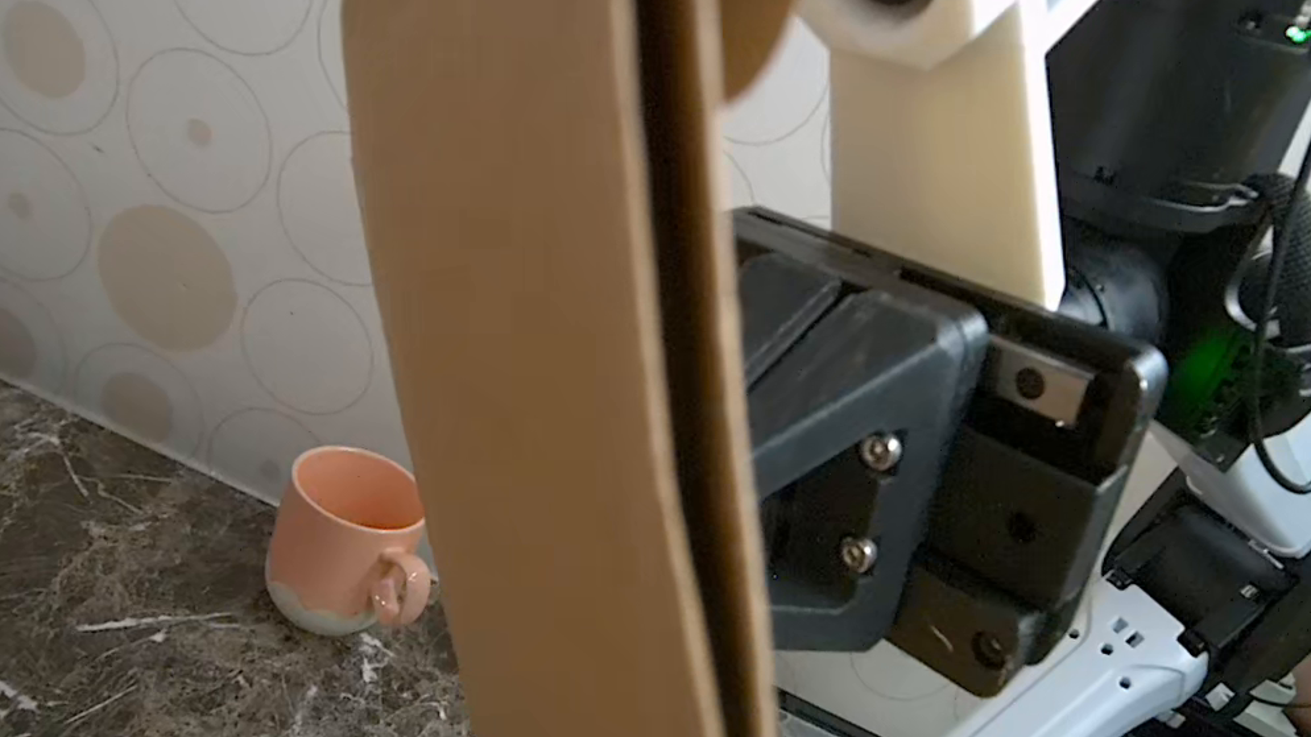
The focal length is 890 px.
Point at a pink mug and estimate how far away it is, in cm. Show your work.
Position in the image: (348, 576)
Edges: (331, 446), (357, 630)
Span in the image = √((357 - 331)² + (630 - 446)²) = 186 px
True span ≈ 11.7 cm
Depth = focal length × true span / span in the image = 890 × 11.7 / 186 = 56.0 cm
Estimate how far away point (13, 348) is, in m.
0.714
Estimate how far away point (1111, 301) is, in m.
0.224
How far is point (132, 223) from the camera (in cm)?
67.0
